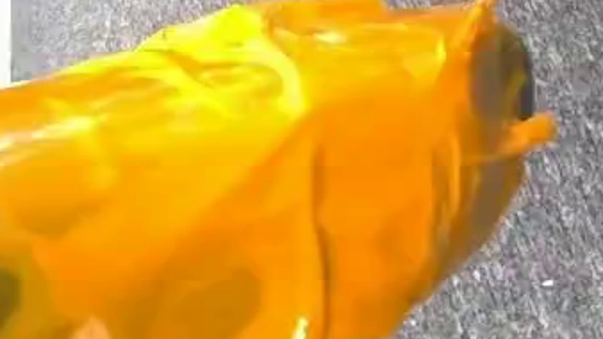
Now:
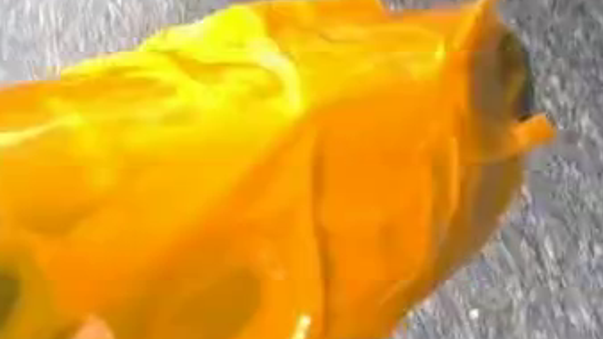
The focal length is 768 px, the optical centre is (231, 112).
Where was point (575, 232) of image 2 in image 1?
out of view
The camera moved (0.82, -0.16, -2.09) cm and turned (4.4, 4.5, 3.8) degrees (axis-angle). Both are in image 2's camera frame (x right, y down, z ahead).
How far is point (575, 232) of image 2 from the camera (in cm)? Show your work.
Match in image 1: out of view, so can't triangulate
Depth ≈ 43.8 cm
